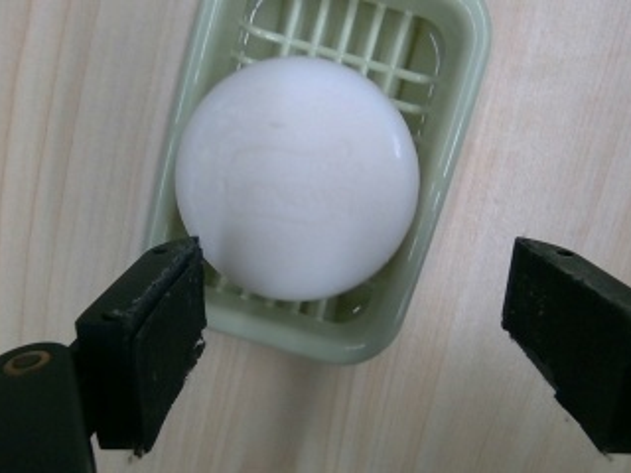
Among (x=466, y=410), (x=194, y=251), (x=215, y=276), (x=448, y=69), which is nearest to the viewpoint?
(x=194, y=251)

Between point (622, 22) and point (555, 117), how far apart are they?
38 mm

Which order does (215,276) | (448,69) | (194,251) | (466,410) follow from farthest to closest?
1. (466,410)
2. (215,276)
3. (448,69)
4. (194,251)

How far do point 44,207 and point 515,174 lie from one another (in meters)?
0.18

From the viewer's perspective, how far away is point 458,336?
6.50 inches

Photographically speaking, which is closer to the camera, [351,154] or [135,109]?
[351,154]

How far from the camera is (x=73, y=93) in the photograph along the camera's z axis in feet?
0.52

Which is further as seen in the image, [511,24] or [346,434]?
[346,434]

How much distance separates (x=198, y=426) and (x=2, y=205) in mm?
117

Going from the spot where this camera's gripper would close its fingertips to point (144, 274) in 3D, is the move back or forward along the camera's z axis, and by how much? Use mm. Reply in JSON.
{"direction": "back", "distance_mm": 36}

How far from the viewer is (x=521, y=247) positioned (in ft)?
0.30

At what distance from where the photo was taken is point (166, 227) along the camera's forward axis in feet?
0.44

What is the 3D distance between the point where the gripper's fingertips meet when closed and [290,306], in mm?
41

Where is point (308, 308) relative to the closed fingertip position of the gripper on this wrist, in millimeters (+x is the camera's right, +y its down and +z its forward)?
(-13, 18, 36)

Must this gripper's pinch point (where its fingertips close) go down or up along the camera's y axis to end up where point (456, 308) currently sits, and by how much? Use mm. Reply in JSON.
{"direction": "down", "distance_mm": 20}

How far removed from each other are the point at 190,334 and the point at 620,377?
7.6cm

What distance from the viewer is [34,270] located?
16.9cm

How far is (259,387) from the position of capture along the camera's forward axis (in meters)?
0.17

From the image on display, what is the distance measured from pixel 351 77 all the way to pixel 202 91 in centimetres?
4.8

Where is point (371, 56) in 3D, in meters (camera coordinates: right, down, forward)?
(0.018, -0.058, 0.138)

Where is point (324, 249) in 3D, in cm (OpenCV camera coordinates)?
(0.2, 0.3, 11.0)

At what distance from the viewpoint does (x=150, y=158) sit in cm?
16.1

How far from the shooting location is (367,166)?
0.350ft

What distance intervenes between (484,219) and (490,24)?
2.66 inches

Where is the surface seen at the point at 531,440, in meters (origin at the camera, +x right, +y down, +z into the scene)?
(0.087, 0.082, 0.170)

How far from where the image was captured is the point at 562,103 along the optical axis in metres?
0.15
